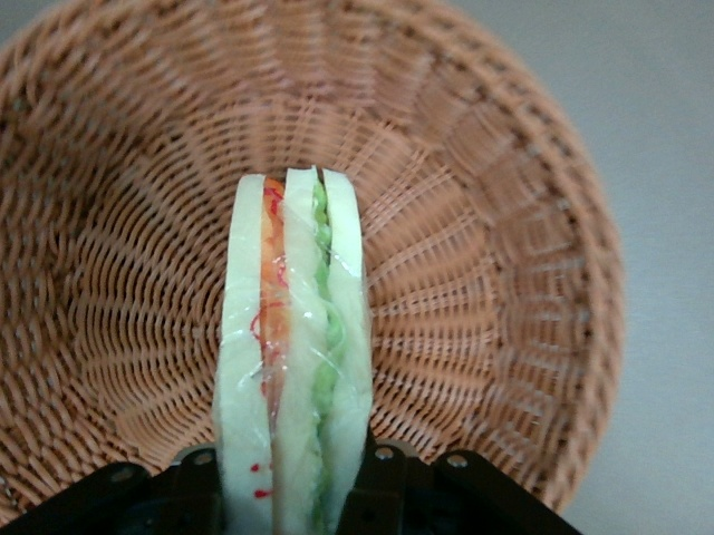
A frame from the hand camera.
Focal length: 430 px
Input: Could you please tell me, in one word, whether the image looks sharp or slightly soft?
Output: Soft
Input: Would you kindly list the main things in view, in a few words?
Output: Wrapped sandwich, wicker basket, dark gripper, grey surface
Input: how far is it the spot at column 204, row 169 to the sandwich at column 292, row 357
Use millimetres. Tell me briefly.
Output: Looks like 127 mm.
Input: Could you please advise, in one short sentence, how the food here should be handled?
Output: Please hold it gently so that it doesn't get squashed.
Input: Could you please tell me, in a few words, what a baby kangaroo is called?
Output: It's called a joey.
